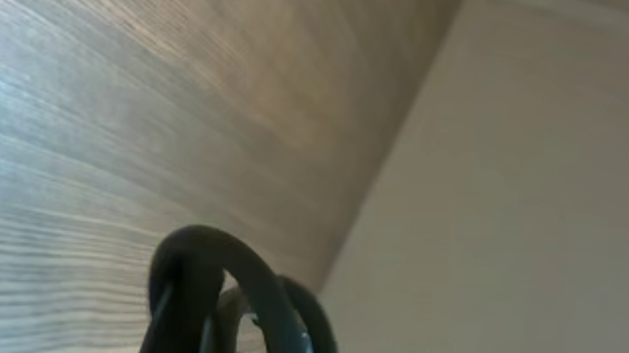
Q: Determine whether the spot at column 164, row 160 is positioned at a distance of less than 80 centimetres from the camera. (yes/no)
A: yes
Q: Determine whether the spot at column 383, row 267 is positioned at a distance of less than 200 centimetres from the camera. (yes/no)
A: yes
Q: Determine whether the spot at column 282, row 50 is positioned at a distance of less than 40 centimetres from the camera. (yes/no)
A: no
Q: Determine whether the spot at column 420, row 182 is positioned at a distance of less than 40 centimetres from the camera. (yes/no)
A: no
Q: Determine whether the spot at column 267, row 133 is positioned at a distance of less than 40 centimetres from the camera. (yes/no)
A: no
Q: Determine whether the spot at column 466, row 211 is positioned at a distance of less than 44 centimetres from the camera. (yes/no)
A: no
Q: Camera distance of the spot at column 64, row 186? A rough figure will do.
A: 38 centimetres
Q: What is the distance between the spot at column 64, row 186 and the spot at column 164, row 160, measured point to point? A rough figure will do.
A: 10 centimetres
